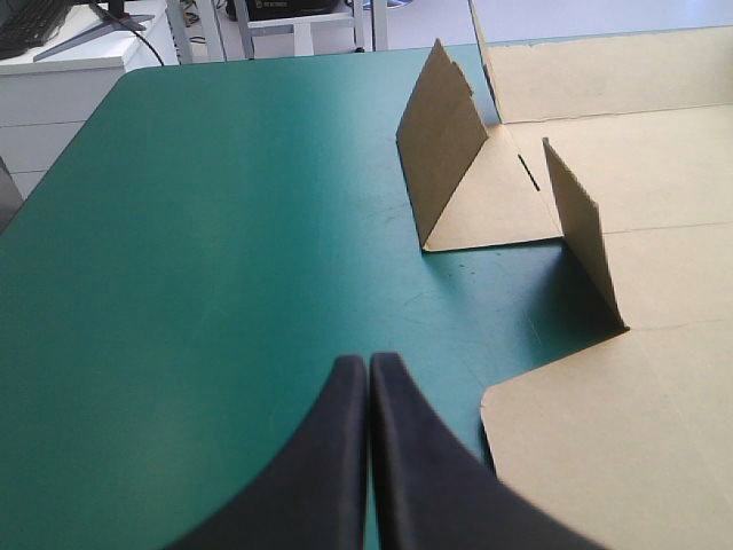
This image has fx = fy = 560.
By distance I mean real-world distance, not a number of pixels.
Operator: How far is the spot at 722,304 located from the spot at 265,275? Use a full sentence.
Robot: In the real scene, the spot at 722,304 and the spot at 265,275 are separated by 12.0 inches, point to point.
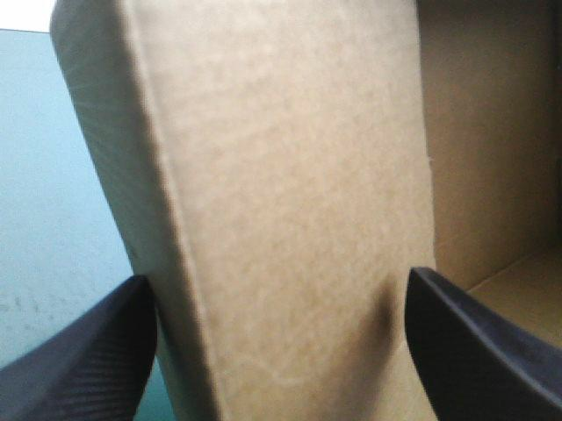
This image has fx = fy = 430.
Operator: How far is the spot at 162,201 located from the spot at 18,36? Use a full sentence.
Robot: In the real scene, the spot at 162,201 and the spot at 18,36 are separated by 17.8 inches, point to point.
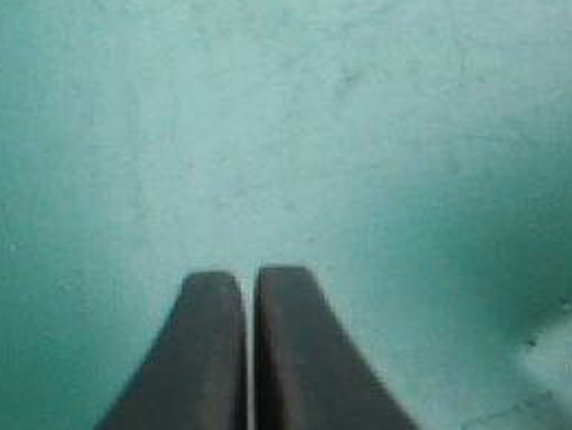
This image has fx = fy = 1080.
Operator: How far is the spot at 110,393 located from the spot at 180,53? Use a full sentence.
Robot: In the real scene, the spot at 110,393 and the spot at 180,53 are separated by 3.3 inches, point to point.
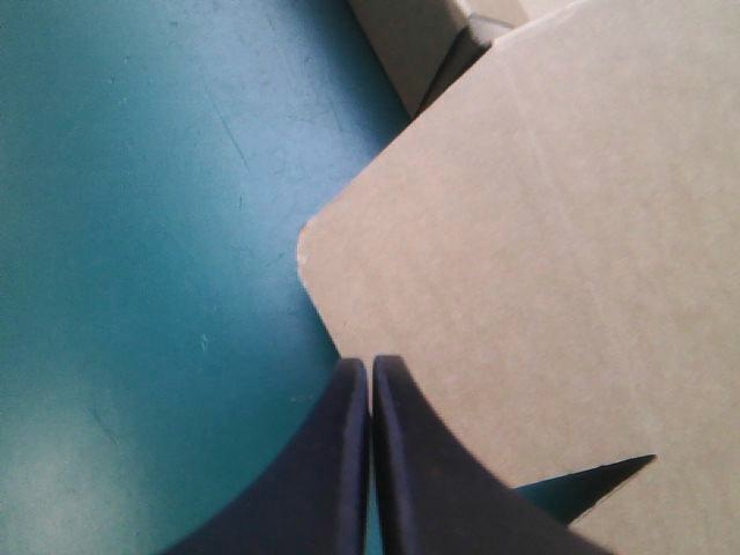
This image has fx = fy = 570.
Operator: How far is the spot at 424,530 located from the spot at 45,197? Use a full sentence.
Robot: In the real scene, the spot at 424,530 and the spot at 45,197 are separated by 10.4 inches, point to point.
